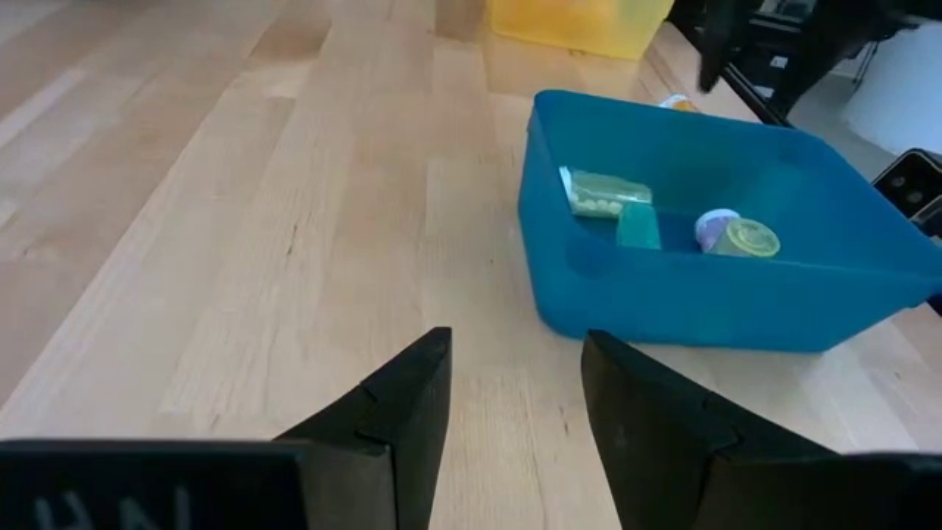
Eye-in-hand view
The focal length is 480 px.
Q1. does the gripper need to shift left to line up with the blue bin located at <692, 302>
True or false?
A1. False

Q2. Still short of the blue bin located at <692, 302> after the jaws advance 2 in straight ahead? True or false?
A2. True

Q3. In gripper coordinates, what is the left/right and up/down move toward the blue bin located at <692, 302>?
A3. Right 3.3 in; down 1.1 in

